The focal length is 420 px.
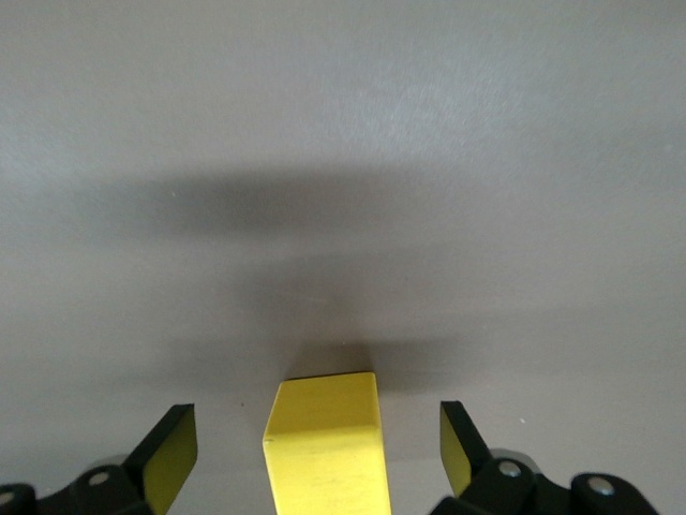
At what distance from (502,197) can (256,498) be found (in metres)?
0.211

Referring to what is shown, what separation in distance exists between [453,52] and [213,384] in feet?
0.654

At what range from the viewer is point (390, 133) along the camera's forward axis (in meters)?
0.188

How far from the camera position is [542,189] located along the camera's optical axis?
0.632ft

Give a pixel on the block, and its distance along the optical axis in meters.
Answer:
(327, 442), 0.174 meters

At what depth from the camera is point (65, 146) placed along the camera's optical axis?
19.1cm

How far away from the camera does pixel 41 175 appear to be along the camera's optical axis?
0.637ft

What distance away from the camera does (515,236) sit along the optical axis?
198 millimetres

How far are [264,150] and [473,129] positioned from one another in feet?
0.313

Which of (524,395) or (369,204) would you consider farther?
(524,395)

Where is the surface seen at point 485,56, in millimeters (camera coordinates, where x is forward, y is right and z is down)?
(179, 61, -88)

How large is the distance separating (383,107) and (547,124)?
0.244ft

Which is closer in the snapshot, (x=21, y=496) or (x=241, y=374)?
(x=21, y=496)

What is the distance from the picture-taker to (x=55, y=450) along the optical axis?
0.752 feet

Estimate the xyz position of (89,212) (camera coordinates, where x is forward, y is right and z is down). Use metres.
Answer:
(0.198, -0.123, -0.022)

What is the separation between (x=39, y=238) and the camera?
0.201 meters

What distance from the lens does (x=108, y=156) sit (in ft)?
0.629

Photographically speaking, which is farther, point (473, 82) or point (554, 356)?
point (554, 356)
